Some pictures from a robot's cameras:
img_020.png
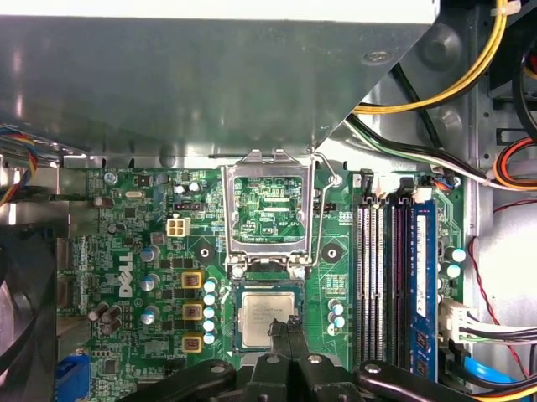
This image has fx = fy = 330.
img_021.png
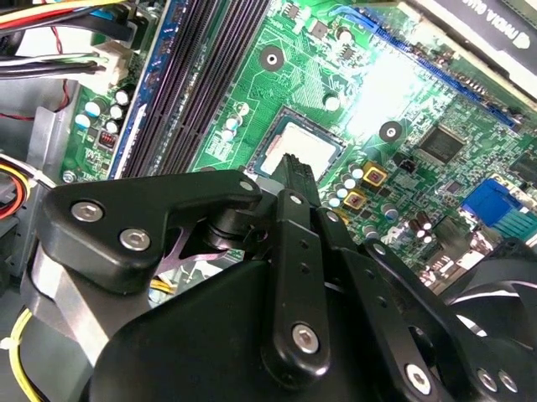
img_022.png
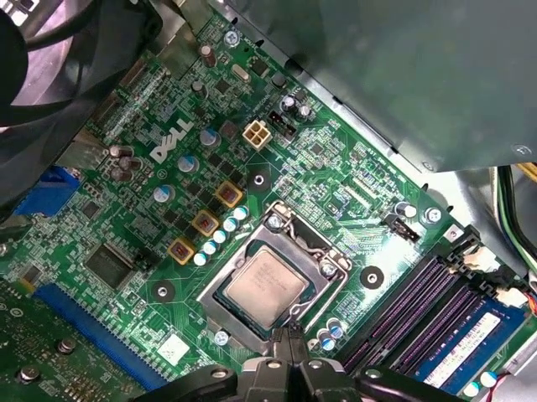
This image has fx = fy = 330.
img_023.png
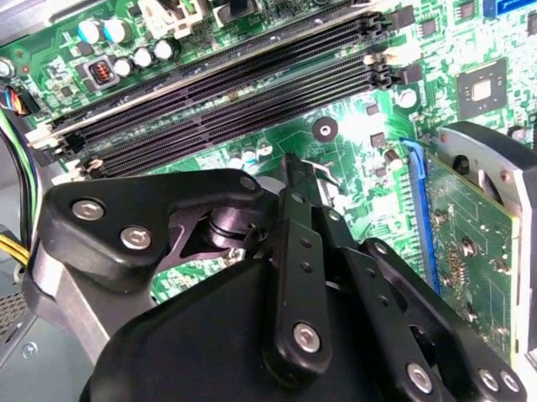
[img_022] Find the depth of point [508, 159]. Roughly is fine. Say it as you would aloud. eleven centimetres
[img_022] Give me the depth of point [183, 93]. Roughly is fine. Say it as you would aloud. seventeen centimetres
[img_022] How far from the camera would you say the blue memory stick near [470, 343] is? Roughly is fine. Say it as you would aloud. fifteen centimetres
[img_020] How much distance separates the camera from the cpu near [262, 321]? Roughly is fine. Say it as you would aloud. nineteen centimetres
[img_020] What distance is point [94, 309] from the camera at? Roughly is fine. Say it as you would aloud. nineteen centimetres
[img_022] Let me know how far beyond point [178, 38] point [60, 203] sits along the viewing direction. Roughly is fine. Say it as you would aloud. three centimetres
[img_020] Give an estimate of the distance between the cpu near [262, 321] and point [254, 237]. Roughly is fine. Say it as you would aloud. five centimetres
